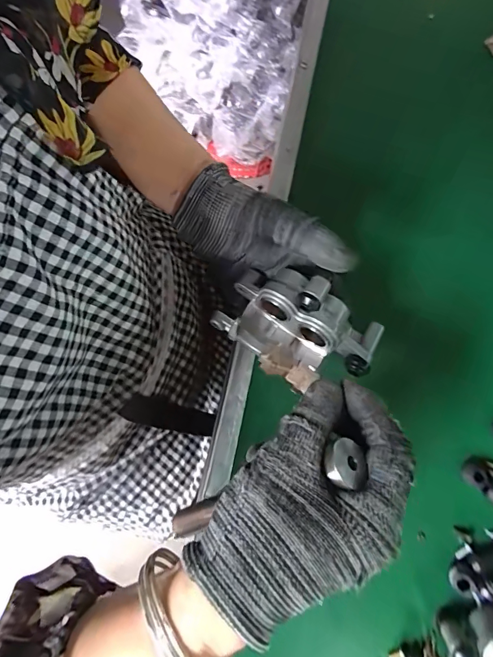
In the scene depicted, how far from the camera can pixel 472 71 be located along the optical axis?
1.140ft

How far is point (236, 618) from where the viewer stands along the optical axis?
18.1 centimetres

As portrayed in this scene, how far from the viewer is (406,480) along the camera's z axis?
7.99 inches

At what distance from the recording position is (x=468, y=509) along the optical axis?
34.4 centimetres

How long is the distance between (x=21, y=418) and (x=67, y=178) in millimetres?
130

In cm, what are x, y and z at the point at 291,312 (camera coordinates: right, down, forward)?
(3.1, -1.5, 27.4)

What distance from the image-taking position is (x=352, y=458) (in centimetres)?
21.2

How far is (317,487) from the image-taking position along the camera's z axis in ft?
0.652

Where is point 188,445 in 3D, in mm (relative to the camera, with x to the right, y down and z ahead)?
(-70, 128, 481)

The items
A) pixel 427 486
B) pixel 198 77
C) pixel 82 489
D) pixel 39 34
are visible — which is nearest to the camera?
pixel 39 34

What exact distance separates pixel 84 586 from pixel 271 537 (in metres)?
0.117

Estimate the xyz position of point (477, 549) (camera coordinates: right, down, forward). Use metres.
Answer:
(0.176, 0.162, 0.342)

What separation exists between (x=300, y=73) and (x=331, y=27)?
0.308ft

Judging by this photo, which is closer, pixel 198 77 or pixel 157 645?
pixel 157 645

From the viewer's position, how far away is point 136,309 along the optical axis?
0.274 meters

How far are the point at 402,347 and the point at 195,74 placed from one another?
59.4 centimetres

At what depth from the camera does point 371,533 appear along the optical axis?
0.189 m

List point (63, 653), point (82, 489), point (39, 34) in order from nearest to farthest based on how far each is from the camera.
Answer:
point (39, 34), point (63, 653), point (82, 489)

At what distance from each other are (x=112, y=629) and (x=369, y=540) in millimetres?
122

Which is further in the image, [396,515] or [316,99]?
[316,99]

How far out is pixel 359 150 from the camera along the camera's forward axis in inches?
14.49

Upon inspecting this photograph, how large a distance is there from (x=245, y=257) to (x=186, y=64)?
543 mm

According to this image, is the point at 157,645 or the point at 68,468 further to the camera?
the point at 68,468
